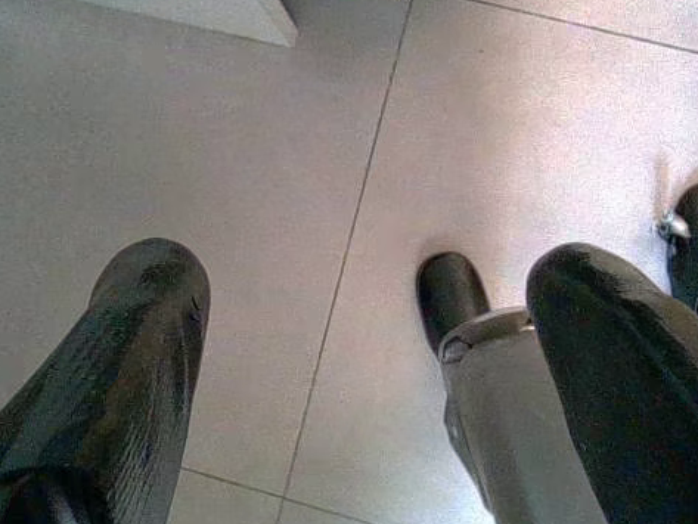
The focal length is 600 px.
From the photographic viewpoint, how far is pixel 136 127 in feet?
2.06

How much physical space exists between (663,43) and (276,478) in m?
0.60

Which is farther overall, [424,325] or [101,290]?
[424,325]

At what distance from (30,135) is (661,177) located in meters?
0.66

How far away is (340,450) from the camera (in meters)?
0.66

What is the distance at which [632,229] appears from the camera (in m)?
0.61

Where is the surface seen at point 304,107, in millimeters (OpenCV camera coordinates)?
(-45, -159, 609)

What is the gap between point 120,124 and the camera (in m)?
0.63

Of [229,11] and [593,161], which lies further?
[593,161]

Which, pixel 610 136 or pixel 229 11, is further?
pixel 610 136

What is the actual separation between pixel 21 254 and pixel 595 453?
2.312 feet

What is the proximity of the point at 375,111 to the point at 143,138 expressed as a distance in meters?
0.25

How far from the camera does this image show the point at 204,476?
2.236 feet

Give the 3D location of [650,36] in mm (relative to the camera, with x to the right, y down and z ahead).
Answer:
(292, -219, 578)

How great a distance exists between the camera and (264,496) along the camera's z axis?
679 millimetres

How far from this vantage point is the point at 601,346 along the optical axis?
0.08 metres

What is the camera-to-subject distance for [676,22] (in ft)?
1.88
